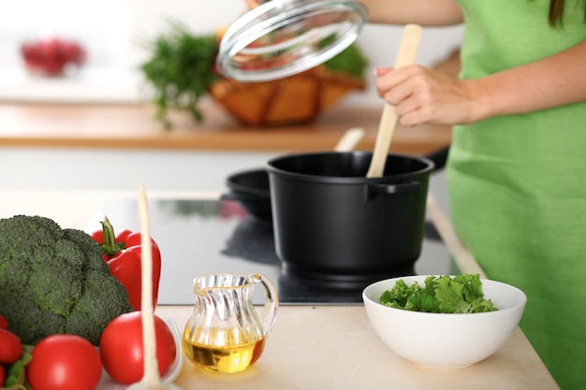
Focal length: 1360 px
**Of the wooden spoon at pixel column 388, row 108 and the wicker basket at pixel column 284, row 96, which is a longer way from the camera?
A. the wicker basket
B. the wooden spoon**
A

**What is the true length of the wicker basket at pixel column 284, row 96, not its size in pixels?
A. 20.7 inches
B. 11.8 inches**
B

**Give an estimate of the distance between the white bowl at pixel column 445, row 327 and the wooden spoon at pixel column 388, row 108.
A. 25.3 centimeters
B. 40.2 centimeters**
B

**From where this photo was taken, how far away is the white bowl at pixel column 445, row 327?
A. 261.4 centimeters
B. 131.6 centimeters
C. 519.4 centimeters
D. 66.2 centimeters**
B

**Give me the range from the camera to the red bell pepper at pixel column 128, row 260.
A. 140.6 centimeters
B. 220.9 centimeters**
A

